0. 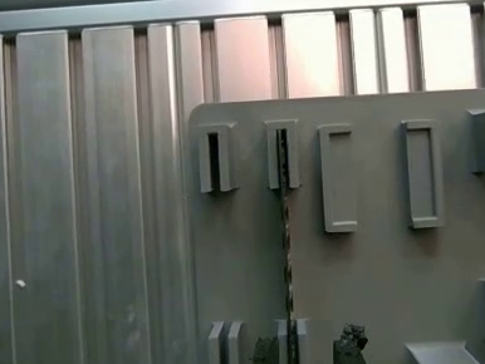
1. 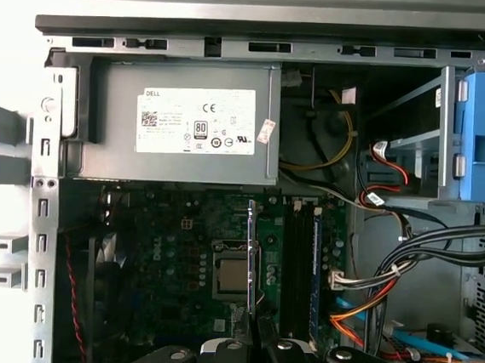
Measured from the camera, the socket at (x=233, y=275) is 35.5 cm away.
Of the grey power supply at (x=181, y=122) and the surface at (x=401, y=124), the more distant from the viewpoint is the surface at (x=401, y=124).
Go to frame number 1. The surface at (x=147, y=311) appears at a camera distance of 35.7 cm.
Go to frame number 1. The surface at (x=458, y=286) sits 38.7 cm from the camera.
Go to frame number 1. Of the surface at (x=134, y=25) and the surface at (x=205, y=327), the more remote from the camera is the surface at (x=205, y=327).
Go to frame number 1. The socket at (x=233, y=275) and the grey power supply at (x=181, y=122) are 19.5 cm apart.
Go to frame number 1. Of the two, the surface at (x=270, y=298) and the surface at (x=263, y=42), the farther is the surface at (x=270, y=298).
